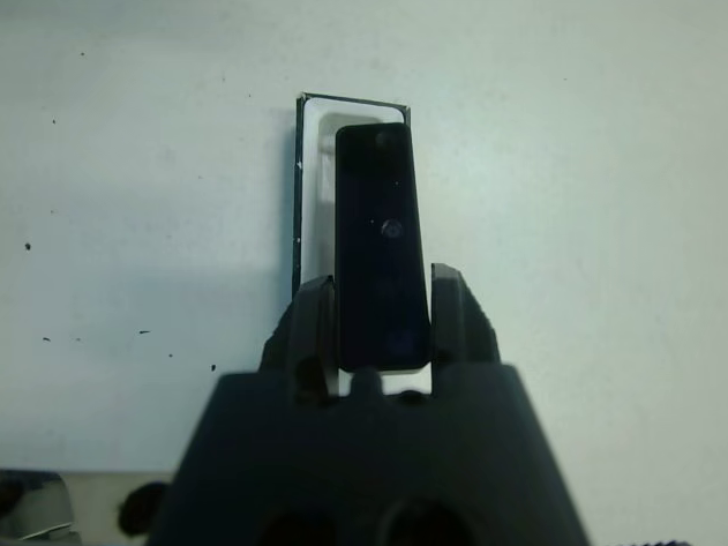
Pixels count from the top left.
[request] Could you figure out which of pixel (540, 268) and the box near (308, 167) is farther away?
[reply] pixel (540, 268)
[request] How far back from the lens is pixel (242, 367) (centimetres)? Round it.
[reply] about 15 centimetres
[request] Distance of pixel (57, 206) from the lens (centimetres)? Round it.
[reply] about 15 centimetres
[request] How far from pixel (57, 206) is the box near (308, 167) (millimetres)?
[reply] about 107 millimetres
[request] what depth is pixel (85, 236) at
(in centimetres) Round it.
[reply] about 15 centimetres
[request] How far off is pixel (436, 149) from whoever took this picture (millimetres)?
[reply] about 179 millimetres
